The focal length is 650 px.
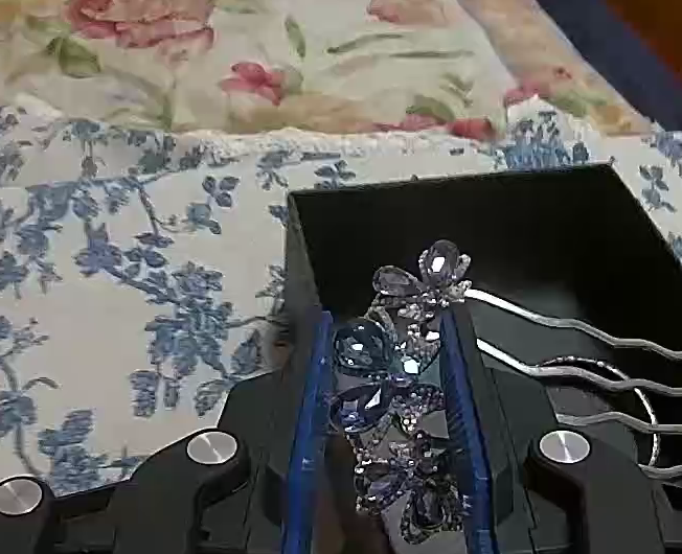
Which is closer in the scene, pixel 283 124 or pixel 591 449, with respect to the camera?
pixel 591 449

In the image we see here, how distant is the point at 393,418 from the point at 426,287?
29mm

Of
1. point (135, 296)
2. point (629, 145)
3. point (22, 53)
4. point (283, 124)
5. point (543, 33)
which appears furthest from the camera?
point (543, 33)

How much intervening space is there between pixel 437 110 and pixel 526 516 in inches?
30.88

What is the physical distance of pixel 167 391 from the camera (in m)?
0.223

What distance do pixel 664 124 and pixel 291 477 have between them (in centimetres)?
95.0

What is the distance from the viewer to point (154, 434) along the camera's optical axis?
212 mm

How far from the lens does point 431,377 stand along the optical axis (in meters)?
0.124

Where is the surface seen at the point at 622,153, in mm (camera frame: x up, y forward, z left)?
(67, 335, -160)

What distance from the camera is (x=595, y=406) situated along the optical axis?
221 millimetres

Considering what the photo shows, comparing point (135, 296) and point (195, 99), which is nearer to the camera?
point (135, 296)

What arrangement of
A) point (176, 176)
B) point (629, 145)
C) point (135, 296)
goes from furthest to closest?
point (629, 145) > point (176, 176) > point (135, 296)

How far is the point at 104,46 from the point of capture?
0.844 meters

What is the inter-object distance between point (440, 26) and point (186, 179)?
811 millimetres

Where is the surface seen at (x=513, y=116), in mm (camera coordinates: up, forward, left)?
(204, 792, -222)

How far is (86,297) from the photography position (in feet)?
0.800

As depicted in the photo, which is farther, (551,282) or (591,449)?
(551,282)

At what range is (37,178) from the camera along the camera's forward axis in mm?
554

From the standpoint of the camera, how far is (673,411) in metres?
0.210

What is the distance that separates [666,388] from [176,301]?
0.616 ft

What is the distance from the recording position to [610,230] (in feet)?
0.780

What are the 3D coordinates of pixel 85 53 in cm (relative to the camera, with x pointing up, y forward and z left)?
(30.4, 82.8, 37.1)

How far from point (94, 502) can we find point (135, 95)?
30.13 inches
